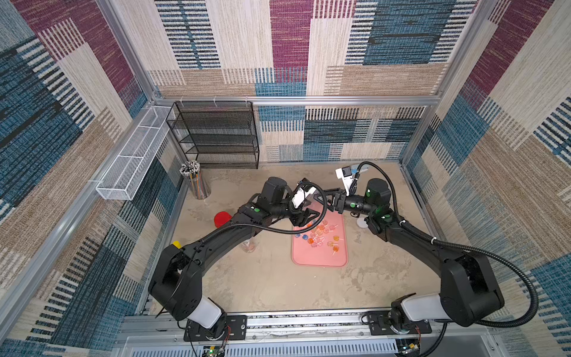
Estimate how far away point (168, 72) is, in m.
0.88
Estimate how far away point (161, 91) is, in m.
0.94
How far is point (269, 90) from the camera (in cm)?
94.7
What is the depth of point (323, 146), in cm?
120.1
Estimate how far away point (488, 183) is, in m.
0.75
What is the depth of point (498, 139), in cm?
70.4
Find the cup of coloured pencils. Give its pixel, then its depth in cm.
(192, 169), 95.9 cm
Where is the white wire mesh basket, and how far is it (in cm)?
(151, 128), 89.2 cm
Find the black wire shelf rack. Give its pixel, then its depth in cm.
(215, 134), 112.5 cm
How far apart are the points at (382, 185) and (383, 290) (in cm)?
43.1
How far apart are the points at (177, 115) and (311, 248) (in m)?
0.79
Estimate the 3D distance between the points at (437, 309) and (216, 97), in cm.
101.1
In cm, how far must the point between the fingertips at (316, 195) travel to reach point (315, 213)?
6.7
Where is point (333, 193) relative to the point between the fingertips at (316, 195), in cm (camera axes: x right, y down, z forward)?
4.7, -0.8, -6.5
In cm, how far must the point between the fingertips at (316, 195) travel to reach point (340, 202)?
10.0
